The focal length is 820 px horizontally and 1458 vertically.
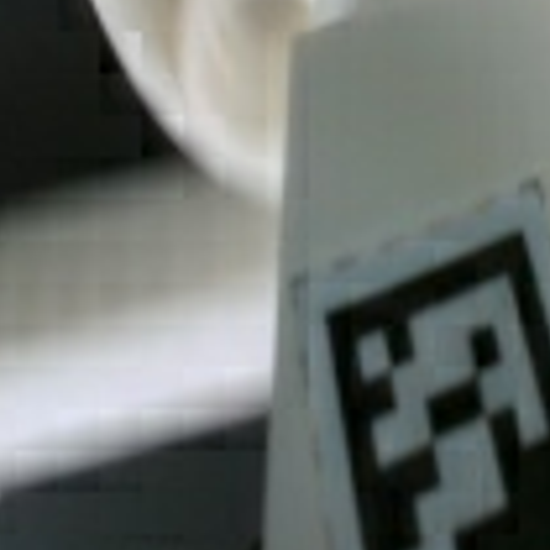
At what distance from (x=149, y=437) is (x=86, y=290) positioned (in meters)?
0.054

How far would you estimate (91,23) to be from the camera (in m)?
0.194

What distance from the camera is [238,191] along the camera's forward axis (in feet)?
0.668

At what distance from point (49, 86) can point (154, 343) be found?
41mm

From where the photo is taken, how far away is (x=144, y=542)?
26.6 cm

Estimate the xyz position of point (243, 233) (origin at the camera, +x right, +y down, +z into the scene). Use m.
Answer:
(-0.007, -0.006, 0.198)

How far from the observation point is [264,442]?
251mm

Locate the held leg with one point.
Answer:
(463,400)

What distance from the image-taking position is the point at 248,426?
0.248 meters

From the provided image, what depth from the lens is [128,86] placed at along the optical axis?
0.658 ft

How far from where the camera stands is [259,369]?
7.89 inches

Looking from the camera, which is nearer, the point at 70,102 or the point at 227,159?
the point at 227,159

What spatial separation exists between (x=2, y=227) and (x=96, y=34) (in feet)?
0.129

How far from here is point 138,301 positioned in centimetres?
19.5

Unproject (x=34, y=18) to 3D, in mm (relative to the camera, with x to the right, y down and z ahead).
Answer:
(-53, -32, 193)

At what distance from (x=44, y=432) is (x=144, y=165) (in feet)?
0.136
